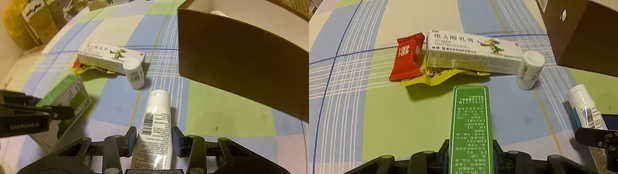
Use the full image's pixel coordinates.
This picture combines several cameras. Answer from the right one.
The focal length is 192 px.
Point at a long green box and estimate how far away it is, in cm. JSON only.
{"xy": [471, 128], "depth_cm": 13.7}
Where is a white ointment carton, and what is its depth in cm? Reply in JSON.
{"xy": [474, 54], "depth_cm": 21.6}
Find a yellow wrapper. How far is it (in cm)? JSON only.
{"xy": [436, 77], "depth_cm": 21.9}
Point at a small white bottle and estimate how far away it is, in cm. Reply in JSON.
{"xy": [528, 69], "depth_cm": 21.3}
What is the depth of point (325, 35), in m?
0.280
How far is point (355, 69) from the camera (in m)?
0.241
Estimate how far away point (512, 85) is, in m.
0.247
